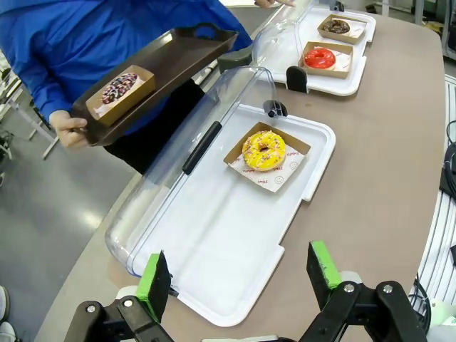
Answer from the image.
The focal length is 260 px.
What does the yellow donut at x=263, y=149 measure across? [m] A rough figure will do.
around 0.09 m
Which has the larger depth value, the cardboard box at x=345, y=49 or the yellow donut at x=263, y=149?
the cardboard box
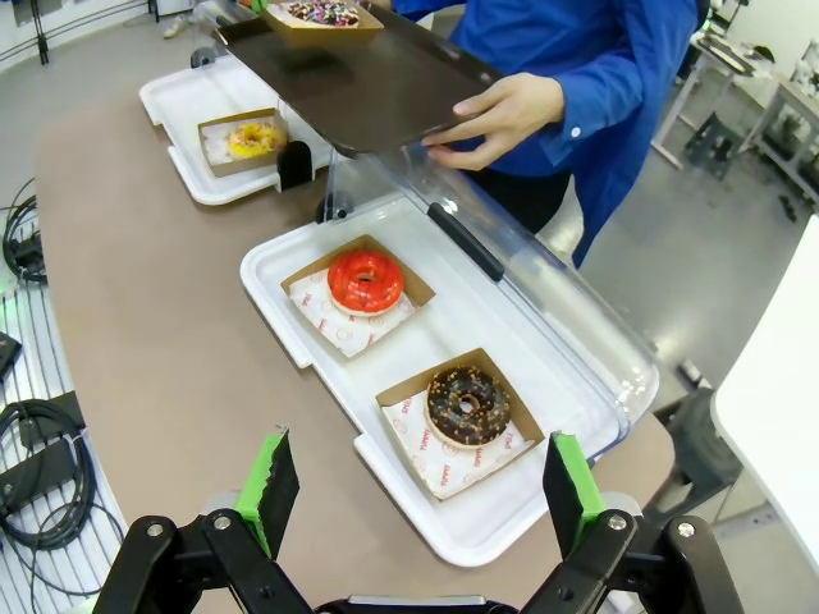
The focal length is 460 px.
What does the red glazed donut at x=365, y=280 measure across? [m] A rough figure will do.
around 0.09 m
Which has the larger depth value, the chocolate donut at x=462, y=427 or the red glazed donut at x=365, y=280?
the red glazed donut
